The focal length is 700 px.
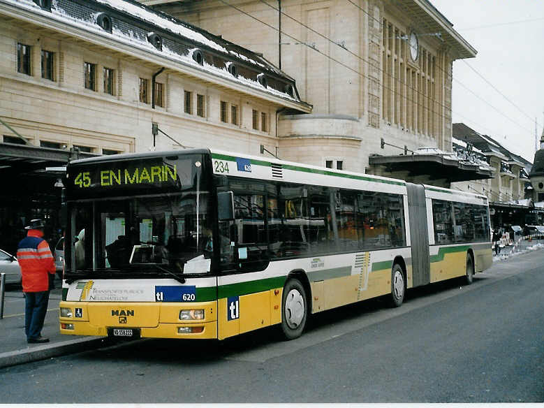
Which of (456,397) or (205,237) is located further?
(205,237)

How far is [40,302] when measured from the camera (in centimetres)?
1010

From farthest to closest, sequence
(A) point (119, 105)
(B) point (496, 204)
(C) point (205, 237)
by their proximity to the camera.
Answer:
1. (B) point (496, 204)
2. (A) point (119, 105)
3. (C) point (205, 237)

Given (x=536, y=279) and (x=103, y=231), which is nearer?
(x=103, y=231)

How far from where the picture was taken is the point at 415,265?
1711 centimetres

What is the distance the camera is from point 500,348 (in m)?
10.1

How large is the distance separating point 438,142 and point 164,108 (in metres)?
35.8

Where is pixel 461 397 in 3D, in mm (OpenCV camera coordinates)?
(1934, 1981, 7226)

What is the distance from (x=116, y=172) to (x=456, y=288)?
45.2 feet

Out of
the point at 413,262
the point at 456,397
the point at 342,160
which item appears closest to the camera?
the point at 456,397

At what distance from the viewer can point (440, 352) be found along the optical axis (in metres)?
9.81

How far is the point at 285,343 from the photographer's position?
10.9 meters

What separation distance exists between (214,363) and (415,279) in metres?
8.79

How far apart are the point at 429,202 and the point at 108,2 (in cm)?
1792

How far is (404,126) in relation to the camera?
5330 centimetres

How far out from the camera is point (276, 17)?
47.3 metres

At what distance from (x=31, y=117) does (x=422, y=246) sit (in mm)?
15166

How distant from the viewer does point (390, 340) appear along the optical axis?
11.0m

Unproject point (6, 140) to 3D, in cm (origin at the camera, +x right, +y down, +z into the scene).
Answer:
(-935, -225, 2470)

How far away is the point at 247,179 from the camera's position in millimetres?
10121

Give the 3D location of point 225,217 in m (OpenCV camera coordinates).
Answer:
(-0.59, 0.17, 8.95)

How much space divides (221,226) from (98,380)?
8.05ft
